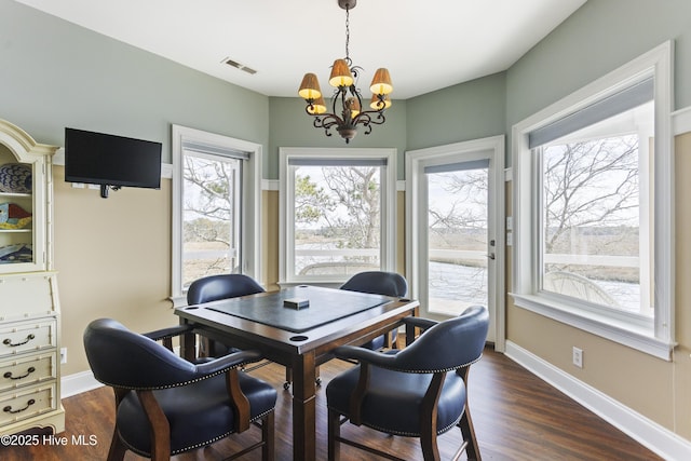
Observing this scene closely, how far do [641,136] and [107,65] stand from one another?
3828 mm

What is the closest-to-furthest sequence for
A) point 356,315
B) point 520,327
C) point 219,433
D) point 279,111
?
1. point 219,433
2. point 356,315
3. point 520,327
4. point 279,111

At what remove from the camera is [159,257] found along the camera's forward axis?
3012mm

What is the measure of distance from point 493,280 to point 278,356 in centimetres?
263

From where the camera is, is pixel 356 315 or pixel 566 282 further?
pixel 566 282

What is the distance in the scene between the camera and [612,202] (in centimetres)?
236

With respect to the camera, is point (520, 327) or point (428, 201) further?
point (428, 201)

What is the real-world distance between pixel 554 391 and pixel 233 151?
3.58 m

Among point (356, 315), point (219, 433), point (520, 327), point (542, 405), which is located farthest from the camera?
point (520, 327)

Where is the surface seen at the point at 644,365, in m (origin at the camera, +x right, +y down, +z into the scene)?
(1.69, 0.77, 1.96)

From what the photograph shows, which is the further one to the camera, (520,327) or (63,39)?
(520,327)

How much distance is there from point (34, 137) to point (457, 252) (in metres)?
3.70

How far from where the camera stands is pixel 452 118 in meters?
3.63

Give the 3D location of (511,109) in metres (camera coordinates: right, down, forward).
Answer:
(1.54, -1.12, 3.21)

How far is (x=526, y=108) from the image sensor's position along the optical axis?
2996 millimetres

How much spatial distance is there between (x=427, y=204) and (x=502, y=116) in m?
1.17

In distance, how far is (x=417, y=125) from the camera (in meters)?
3.91

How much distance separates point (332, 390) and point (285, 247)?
2446 mm

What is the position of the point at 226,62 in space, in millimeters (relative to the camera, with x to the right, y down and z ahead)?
(-1084, -1531, 3139)

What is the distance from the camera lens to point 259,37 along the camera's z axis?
2.73 m

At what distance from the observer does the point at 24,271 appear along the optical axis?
206 centimetres

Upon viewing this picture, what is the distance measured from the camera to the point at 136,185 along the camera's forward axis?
2.64 meters

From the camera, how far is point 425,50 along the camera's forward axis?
2912 millimetres
